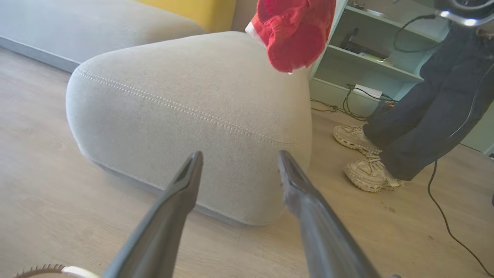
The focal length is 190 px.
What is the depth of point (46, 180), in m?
0.51
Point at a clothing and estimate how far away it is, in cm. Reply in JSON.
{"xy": [412, 150], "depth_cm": 72.1}
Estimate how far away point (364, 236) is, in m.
0.64
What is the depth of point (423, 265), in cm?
59.7
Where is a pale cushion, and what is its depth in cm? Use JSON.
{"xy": [174, 97], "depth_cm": 36.4}
